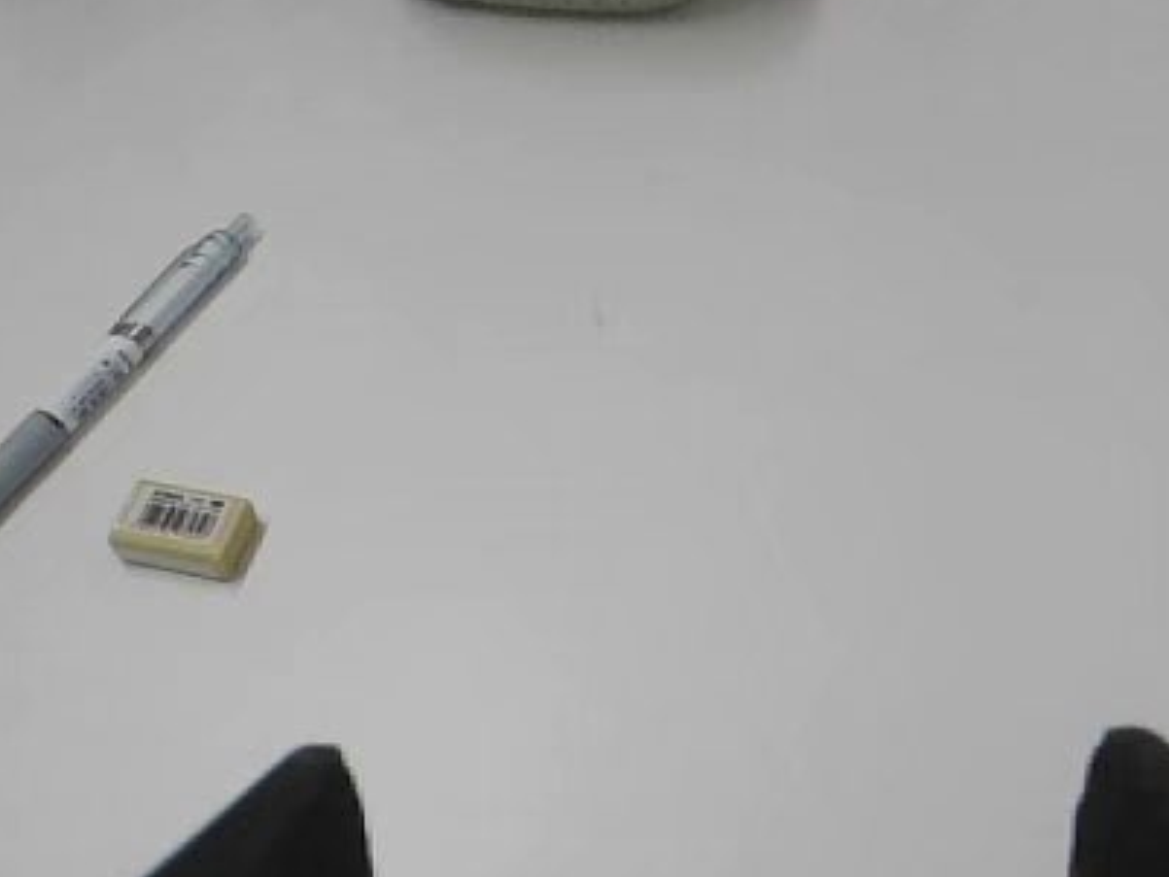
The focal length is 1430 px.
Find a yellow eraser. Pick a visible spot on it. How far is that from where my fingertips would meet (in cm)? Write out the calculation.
Where the fingertips would meet: at (730, 852), depth ≈ 12.1 cm
Yellow eraser: at (185, 531), depth ≈ 38.3 cm
Forward = object depth − fingertip depth = 38.3 − 12.1 = 26.2 cm
Right of the fingertips ≈ -14.8 cm
Down from the fingertips ≈ -3.1 cm
Distance = √(forward² + right² + down²) = √(26.2² + (-14.8)² + (-3.1)²) = 30.3 cm
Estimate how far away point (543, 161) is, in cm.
47.7
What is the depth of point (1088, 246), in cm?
45.5
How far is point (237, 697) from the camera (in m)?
0.369
